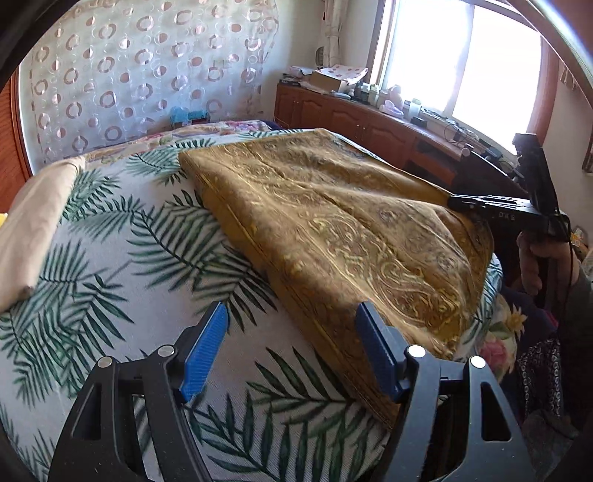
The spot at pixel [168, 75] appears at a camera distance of 1.163 meters.
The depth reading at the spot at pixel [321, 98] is 1.404 meters.
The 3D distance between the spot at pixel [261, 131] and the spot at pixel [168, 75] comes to 1.028 meters.
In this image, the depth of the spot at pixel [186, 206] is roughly 0.205 meters.
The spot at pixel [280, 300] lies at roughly 0.146 meters from the camera.
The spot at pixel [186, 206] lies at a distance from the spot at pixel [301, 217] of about 0.115 meters.
